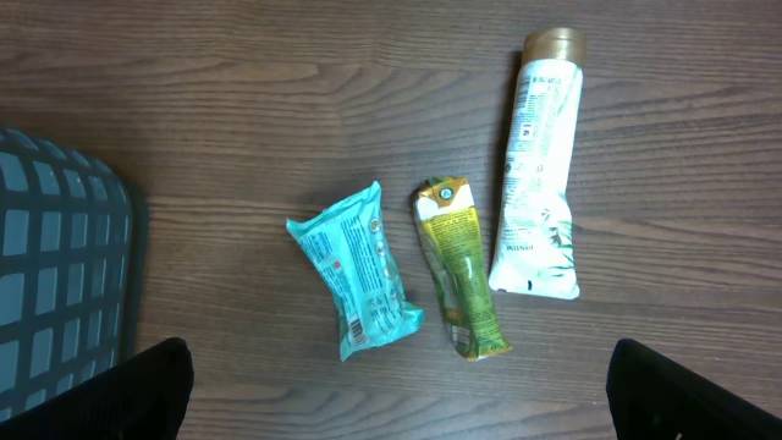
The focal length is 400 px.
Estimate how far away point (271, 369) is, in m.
0.349
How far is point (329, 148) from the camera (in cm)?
34.8
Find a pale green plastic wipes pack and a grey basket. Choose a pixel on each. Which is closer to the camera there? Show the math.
Pale green plastic wipes pack: at (340, 238), depth ≈ 31.6 cm
Grey basket: at (69, 297), depth ≈ 24.7 cm
Compare the depths: 24.7 < 31.6
Closer: grey basket
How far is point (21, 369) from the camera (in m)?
0.218
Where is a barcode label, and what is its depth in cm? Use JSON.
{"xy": [357, 330], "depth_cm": 31.9}
